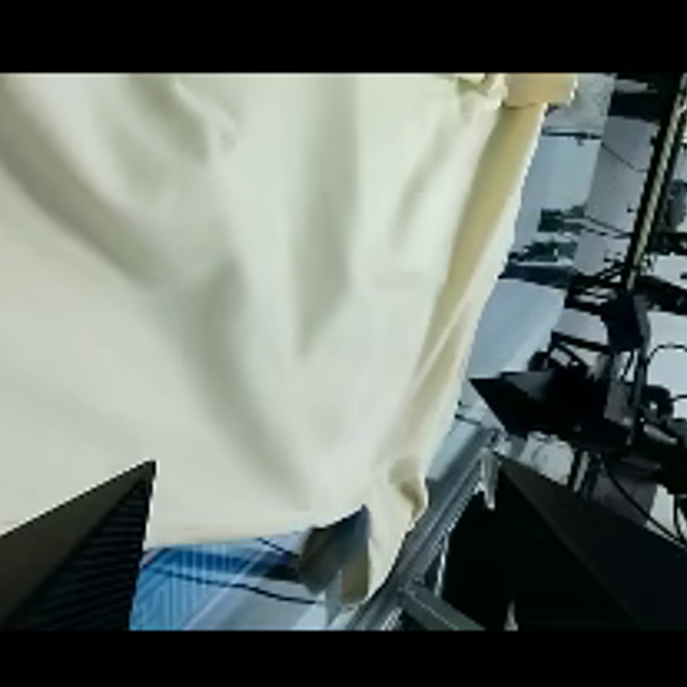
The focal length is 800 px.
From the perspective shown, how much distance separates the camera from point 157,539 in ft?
1.08

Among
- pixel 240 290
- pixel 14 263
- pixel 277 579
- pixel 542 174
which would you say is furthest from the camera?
pixel 542 174

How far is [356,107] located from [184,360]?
0.15 m

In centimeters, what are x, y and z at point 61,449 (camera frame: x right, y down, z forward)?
(-9.3, 3.5, 25.9)

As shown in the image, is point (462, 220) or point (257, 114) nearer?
point (257, 114)

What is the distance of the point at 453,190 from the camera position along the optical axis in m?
0.52

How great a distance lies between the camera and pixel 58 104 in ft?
0.69

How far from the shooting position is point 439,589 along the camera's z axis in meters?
0.81

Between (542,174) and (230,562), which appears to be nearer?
(230,562)

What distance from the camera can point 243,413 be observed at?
13.78 inches

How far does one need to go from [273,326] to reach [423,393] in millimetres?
246

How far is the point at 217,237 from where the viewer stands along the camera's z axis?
0.963 ft

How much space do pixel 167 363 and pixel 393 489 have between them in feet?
1.04

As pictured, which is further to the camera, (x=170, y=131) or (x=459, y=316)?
(x=459, y=316)

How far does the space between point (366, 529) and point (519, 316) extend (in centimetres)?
48.0

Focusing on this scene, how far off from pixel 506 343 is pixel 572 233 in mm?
271

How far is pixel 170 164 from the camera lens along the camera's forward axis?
261mm

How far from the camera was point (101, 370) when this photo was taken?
0.874 feet

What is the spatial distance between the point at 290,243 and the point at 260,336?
45 mm

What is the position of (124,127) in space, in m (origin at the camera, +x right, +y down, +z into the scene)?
(-0.066, -0.065, 0.239)

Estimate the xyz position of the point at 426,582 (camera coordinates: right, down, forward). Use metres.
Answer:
(0.080, 0.231, 0.766)

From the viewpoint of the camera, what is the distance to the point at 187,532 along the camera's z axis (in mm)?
344

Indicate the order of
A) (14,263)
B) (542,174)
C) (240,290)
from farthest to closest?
(542,174), (240,290), (14,263)
